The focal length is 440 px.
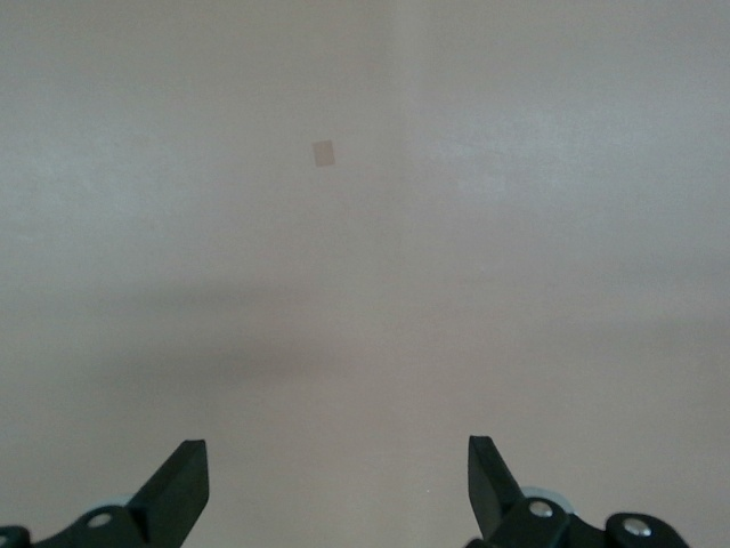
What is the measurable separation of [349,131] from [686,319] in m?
0.498

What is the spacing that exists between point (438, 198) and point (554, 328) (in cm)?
22.9

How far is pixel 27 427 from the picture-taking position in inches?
23.25

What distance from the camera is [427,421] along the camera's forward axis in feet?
1.952

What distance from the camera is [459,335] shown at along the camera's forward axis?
1.891ft

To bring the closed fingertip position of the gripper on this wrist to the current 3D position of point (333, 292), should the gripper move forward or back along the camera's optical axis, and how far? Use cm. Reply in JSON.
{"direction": "forward", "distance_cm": 40.2}

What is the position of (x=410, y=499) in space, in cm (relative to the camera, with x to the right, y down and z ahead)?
(5.8, 30.7, 61.4)

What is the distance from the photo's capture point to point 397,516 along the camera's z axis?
0.618 m

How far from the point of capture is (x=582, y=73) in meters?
0.526

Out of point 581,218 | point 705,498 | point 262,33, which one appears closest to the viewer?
point 262,33

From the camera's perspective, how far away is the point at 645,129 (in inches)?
21.14

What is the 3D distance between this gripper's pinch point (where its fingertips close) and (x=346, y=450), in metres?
0.469

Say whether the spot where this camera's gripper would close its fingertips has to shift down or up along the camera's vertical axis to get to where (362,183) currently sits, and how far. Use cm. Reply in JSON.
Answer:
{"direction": "up", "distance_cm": 18.0}

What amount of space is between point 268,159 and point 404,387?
34.0 centimetres

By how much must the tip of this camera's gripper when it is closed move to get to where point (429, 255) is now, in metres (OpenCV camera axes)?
(0.087, -0.092, 0.395)

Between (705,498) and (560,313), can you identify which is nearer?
(560,313)

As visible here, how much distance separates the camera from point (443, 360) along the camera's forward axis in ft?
1.908

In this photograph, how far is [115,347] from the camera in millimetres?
575

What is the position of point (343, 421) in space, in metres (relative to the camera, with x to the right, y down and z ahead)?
(-0.033, 0.192, 0.594)

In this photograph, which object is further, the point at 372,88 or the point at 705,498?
the point at 705,498

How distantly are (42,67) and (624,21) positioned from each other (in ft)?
2.263

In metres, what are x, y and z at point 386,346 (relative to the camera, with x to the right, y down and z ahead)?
(0.023, 0.088, 0.578)

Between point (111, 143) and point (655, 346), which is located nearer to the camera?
point (111, 143)

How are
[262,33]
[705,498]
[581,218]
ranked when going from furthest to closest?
[705,498], [581,218], [262,33]

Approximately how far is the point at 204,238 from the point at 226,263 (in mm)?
41

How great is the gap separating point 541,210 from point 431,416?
30.3 cm

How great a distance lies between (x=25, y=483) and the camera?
0.604 m
